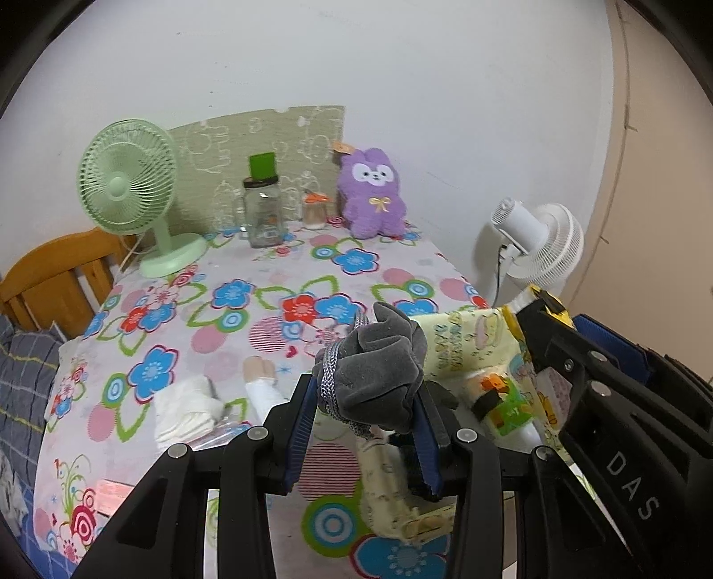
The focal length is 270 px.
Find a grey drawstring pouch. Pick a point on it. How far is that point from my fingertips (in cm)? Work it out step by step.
Where the fingertips would meet: at (359, 382), depth ≈ 13.1 cm
Grey drawstring pouch: at (379, 358), depth ≈ 10.6 cm
Forward = object depth − fingertip depth = 10.6 − 13.1 = -2.5 cm
Right of the fingertips ≈ 0.8 cm
Down from the fingertips ≈ -1.6 cm
Distance = √(forward² + right² + down²) = √((-2.5)² + 0.8² + (-1.6)²) = 3.1 cm
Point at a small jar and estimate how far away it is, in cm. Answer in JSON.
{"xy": [315, 201], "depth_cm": 52.4}
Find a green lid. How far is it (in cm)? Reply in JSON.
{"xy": [261, 163], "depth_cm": 42.7}
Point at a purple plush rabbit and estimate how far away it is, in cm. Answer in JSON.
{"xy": [367, 181], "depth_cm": 52.6}
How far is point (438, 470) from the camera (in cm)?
6.6
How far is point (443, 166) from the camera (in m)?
0.638
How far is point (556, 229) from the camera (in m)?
0.579
